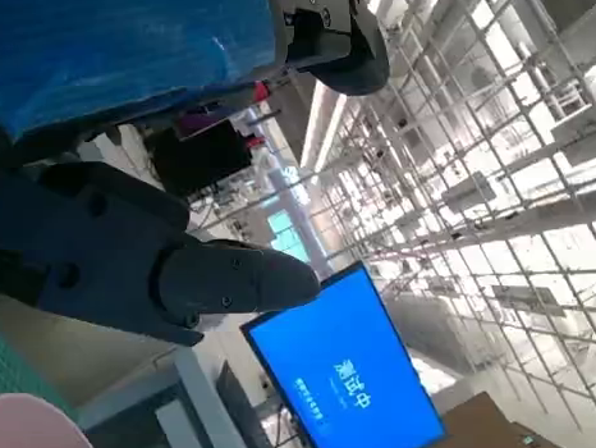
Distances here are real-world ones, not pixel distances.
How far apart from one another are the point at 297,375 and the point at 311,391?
0.051m

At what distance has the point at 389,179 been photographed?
6.245 m

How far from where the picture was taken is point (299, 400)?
1.191 meters

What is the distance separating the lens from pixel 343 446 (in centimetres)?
121.1

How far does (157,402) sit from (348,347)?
45.3 centimetres

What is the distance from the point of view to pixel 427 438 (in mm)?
1253

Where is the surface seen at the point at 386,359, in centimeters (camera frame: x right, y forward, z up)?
(21.5, 123.0, -32.7)

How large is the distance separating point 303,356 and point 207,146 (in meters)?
0.913

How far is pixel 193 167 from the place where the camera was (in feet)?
5.882

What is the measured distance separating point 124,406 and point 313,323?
18.08 inches

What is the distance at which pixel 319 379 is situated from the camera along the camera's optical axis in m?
1.199

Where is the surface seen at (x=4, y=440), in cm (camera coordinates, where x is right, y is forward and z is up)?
(-18.2, 30.7, -13.4)

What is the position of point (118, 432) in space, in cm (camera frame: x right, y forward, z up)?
(-39.3, 109.2, -45.4)

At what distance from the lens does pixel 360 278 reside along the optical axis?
1214 mm

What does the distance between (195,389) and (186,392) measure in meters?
0.034

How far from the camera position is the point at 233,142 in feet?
5.934

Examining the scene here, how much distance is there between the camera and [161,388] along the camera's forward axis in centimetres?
110.0
